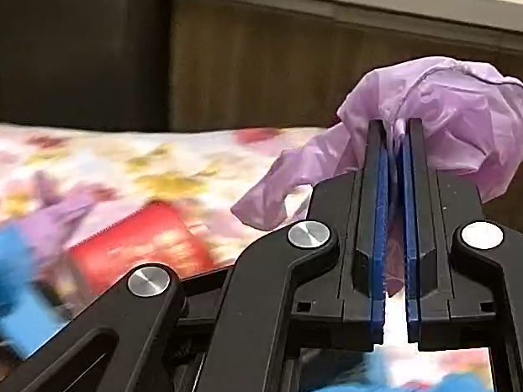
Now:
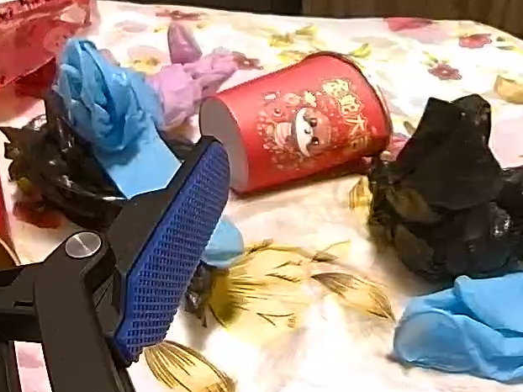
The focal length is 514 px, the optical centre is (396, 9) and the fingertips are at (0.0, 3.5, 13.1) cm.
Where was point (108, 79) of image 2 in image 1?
out of view
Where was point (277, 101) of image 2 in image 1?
[117, 255]
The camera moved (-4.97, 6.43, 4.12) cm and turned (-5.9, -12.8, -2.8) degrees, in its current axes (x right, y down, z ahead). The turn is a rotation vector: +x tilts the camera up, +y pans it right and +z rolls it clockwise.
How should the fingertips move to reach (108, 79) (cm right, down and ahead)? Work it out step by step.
Same point in image 1: out of view, so can't triangulate
Depth by eye ≈ 17.5 cm
Right of the camera ≈ -11.1 cm
Down from the camera ≈ 2.7 cm
From the fingertips = (right, down, depth) - fingertips = (-11.1, 2.7, 17.5) - (0.0, 3.5, 13.1) = (-11.1, -0.8, 4.4) cm
Between the fingers? no
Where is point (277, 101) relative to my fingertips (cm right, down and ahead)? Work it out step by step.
Same point in image 1: (117, 255)
Lens distortion: too large to triangulate
Depth by eye ≈ 24.7 cm
Right of the camera ≈ -5.9 cm
Down from the camera ≈ 4.5 cm
From the fingertips = (right, down, depth) - fingertips = (-5.9, 4.5, 24.7) - (0.0, 3.5, 13.1) = (-5.9, 1.0, 11.6) cm
Between the fingers? no
